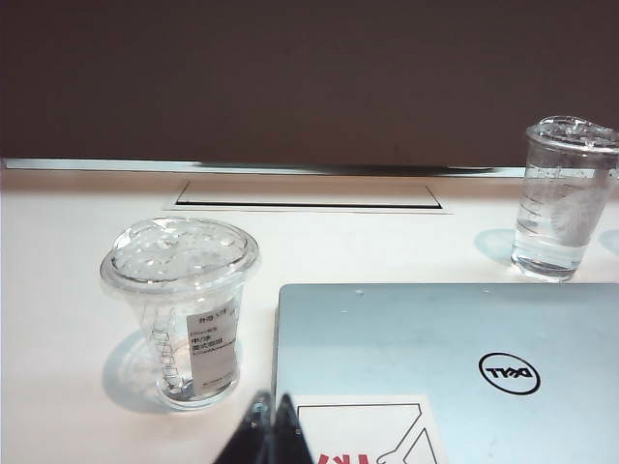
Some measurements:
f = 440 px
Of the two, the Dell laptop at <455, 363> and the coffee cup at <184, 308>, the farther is the Dell laptop.
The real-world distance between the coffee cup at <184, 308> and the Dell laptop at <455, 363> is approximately 0.193 meters.
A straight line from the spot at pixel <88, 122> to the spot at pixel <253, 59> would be 0.276 meters long.
